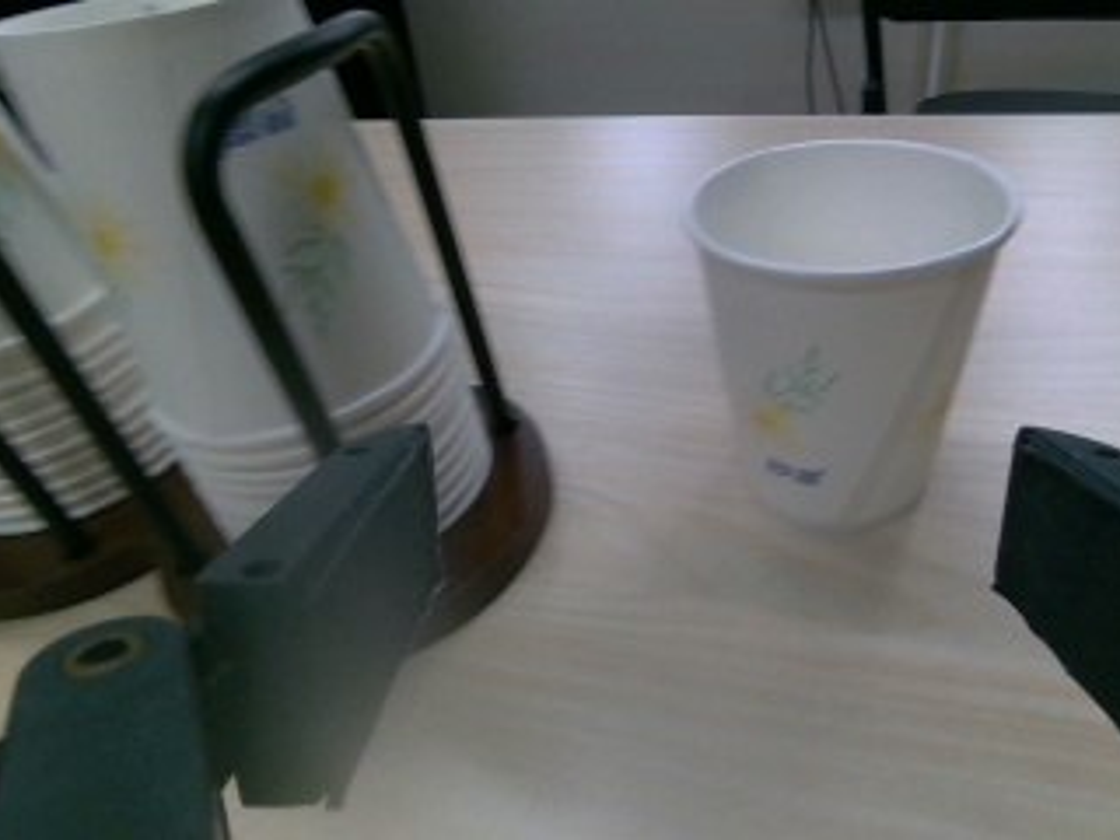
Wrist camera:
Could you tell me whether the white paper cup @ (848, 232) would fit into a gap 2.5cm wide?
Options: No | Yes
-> No
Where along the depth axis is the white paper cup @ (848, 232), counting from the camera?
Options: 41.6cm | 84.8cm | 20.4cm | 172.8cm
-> 20.4cm
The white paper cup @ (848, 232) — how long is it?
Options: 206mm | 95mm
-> 95mm
